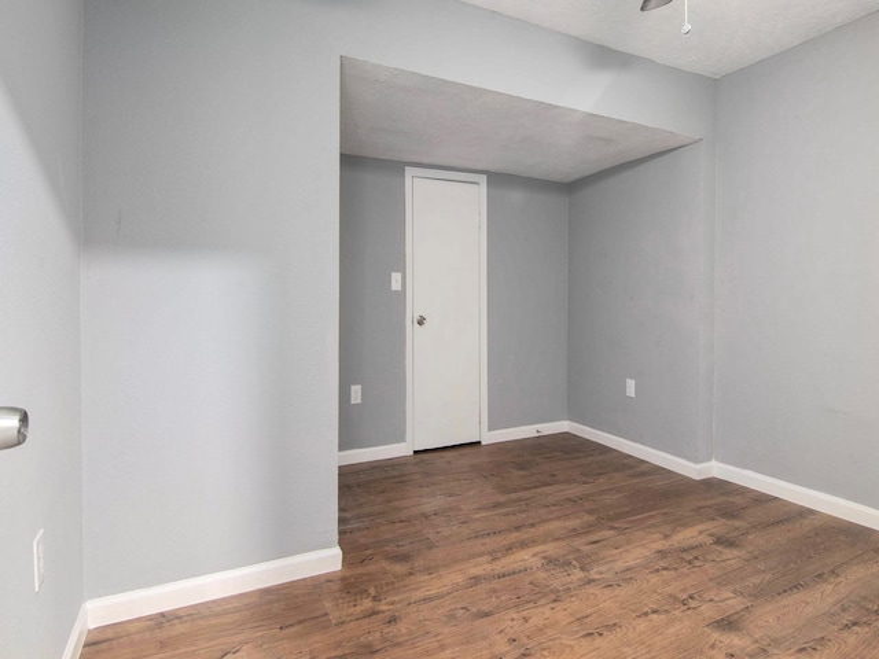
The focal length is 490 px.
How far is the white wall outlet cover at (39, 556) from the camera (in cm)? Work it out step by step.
Endpoints: (38, 530), (38, 592)
Actual span ≈ 14.2 cm
Span in the image = 592 − 530 = 62 px
Depth = focal length × actual span / span in the image = 490 × 14.2 / 62 = 112.2 cm
